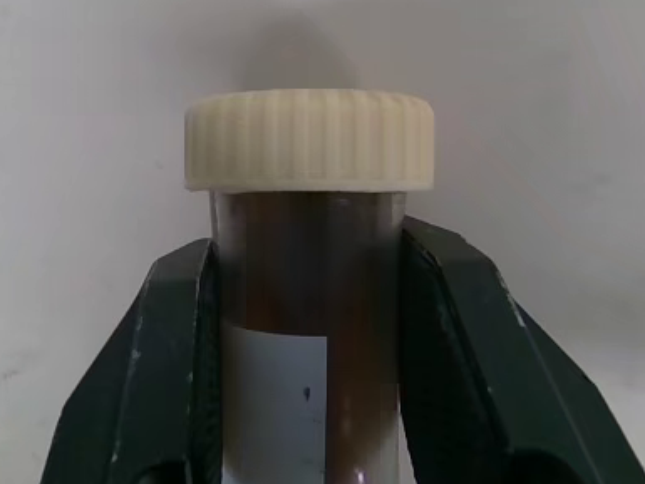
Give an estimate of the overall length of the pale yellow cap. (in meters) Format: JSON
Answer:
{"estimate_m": 0.031}
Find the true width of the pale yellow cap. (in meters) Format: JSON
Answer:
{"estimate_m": 0.012}
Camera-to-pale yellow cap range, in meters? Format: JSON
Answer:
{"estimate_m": 0.079}
